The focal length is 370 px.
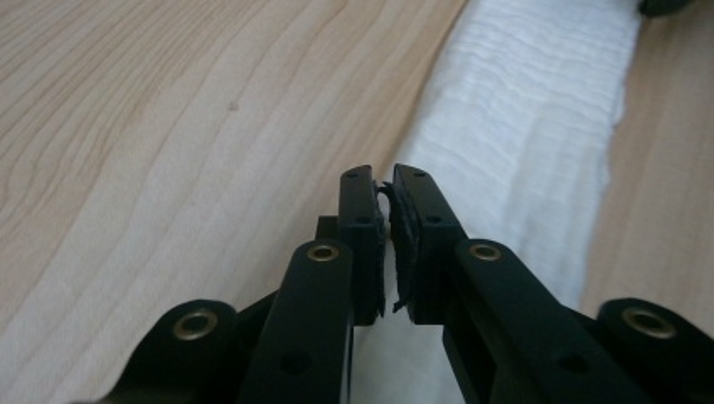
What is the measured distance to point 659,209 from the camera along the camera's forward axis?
143mm

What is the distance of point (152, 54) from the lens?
14.4 cm

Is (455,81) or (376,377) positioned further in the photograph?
(455,81)

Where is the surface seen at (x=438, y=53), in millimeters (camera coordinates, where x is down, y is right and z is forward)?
(-65, 37, 160)

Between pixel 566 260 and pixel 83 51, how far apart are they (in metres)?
0.200

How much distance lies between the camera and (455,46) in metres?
0.162

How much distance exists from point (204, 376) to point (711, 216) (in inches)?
7.43

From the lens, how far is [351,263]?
0.072 metres

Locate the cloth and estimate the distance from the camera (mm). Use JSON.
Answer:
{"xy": [521, 108], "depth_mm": 153}

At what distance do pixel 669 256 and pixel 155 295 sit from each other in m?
0.182

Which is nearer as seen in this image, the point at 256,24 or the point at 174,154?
the point at 174,154

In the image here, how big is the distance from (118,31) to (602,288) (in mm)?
210

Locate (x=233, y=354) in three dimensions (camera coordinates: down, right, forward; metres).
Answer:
(0.024, -0.019, 0.058)

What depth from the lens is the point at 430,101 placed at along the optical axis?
150 mm

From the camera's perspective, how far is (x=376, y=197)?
0.094 meters

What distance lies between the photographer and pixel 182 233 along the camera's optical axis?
12.1 cm

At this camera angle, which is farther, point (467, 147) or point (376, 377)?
point (467, 147)

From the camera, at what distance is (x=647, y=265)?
5.25 inches
